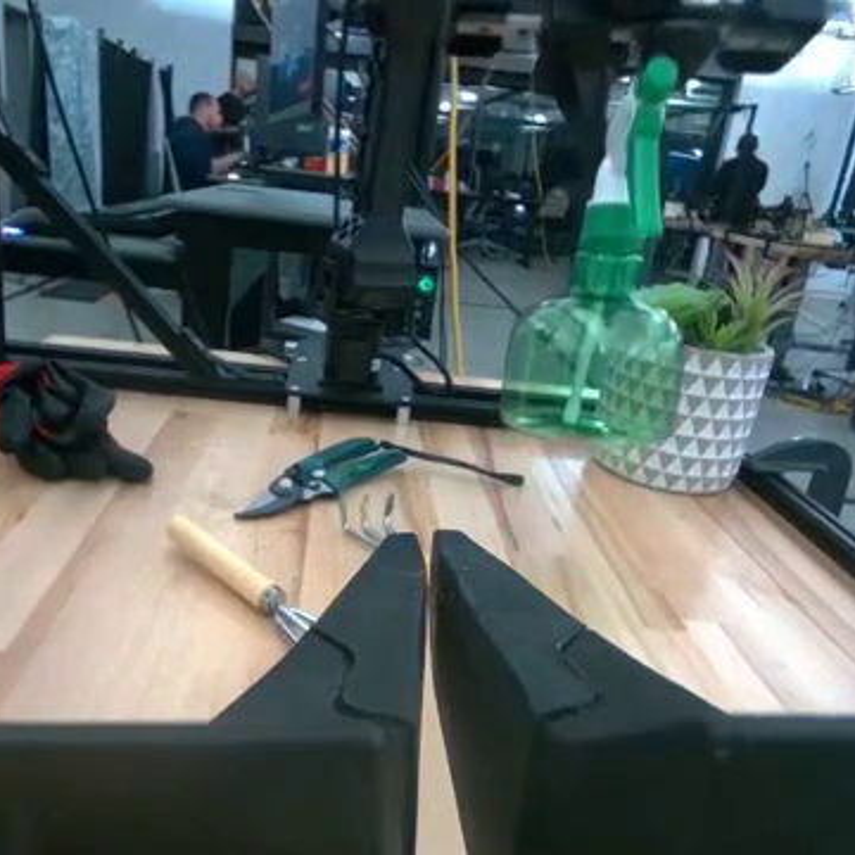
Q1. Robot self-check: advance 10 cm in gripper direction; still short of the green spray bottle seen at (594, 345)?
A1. yes

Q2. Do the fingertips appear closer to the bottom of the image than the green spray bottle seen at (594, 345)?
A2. yes

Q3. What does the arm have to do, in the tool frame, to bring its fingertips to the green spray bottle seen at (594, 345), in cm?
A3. right: 9.5 cm, down: 2.8 cm and forward: 23.7 cm

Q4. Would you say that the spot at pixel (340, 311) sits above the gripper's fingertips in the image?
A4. yes

